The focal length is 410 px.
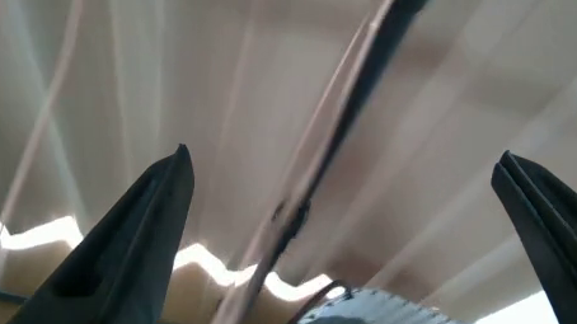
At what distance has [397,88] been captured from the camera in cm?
63.6

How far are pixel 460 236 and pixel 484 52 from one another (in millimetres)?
533

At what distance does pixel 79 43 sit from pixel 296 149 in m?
0.369

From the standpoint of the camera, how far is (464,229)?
0.954 meters

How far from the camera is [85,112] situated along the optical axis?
2.293 ft

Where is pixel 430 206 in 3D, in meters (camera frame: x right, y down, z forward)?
(0.319, 0.101, 0.907)

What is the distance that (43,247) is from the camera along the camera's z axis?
106.4cm

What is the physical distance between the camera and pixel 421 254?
103.1 centimetres

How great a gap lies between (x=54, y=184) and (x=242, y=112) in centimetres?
46.2

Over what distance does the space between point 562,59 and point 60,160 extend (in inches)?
34.17

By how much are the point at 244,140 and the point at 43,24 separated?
32.9 cm

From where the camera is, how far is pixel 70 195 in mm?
905

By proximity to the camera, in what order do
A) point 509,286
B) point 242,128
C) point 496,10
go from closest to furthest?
1. point 496,10
2. point 242,128
3. point 509,286

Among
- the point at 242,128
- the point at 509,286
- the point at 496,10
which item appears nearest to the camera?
the point at 496,10

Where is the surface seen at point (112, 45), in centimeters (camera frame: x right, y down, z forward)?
(-23.6, -15.7, 58.5)

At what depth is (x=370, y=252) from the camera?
1.051 metres

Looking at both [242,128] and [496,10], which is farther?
[242,128]

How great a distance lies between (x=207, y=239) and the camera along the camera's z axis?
1.055 m

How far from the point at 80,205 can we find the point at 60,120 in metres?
0.291

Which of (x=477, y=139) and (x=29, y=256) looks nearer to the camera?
(x=477, y=139)

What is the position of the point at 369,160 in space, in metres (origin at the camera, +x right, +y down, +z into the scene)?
(0.156, -0.001, 0.784)

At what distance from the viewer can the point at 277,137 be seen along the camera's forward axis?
2.406 feet

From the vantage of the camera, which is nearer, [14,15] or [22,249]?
[14,15]
